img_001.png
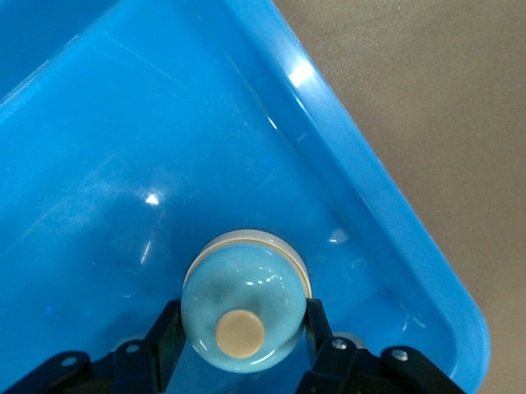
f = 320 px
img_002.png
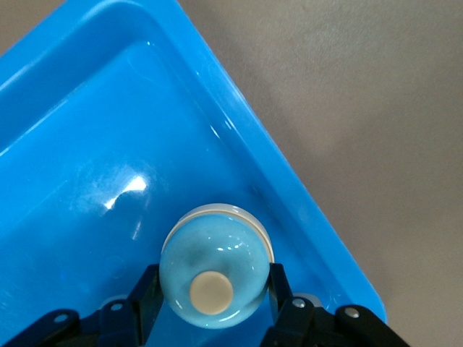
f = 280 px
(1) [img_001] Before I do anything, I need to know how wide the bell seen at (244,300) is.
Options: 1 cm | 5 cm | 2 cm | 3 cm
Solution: 5 cm
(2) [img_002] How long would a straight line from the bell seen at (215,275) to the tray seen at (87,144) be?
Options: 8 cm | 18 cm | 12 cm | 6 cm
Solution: 12 cm
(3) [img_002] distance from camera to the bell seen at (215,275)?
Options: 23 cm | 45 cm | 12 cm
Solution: 12 cm
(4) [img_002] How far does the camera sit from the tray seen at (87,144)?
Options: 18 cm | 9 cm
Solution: 18 cm
